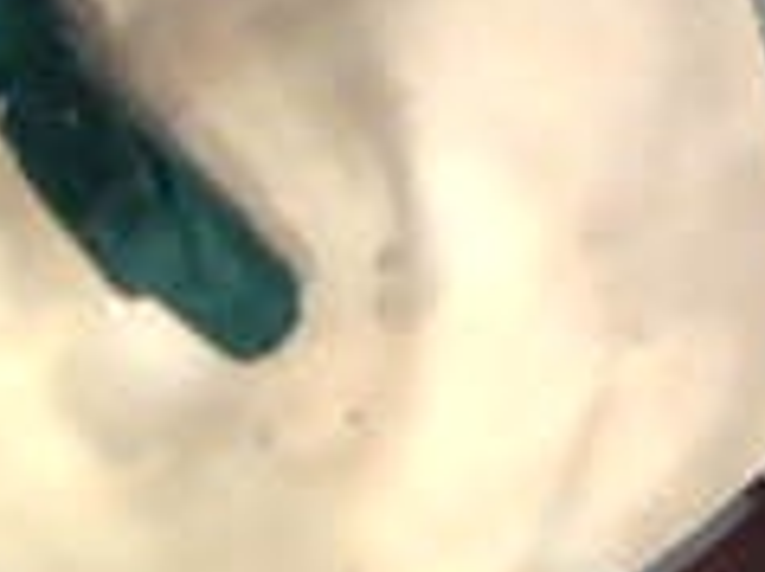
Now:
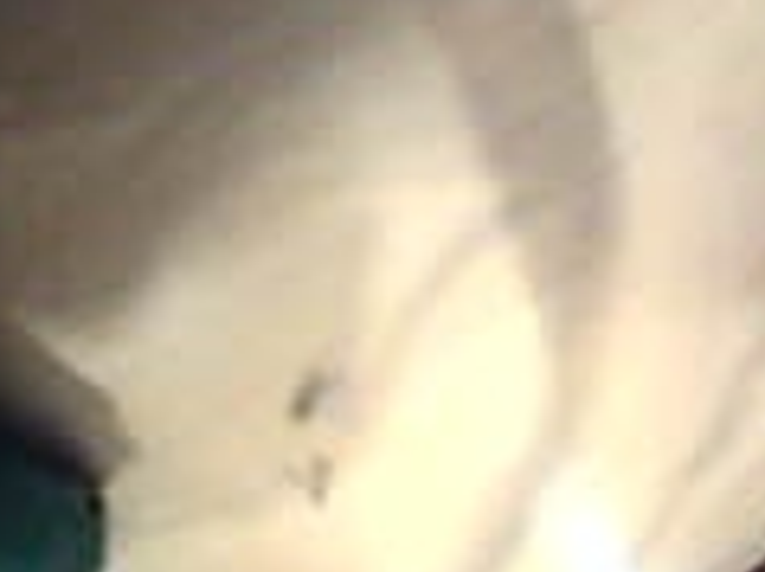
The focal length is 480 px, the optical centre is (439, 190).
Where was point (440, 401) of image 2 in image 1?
[431, 271]
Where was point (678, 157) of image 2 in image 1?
[525, 180]
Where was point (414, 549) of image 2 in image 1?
[417, 364]
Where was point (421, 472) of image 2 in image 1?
[422, 309]
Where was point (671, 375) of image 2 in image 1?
[543, 287]
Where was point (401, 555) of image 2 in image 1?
[411, 368]
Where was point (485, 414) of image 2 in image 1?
[449, 283]
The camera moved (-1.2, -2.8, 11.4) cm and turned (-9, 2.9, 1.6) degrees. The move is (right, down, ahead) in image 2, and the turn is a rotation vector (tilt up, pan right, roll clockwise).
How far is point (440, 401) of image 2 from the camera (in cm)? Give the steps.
In image 1: (431, 271)
Lens distortion: too large to triangulate
Depth by eye ≈ 6.7 cm
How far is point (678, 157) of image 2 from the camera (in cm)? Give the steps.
In image 1: (525, 180)
Lens distortion: too large to triangulate
Depth by eye ≈ 6.7 cm
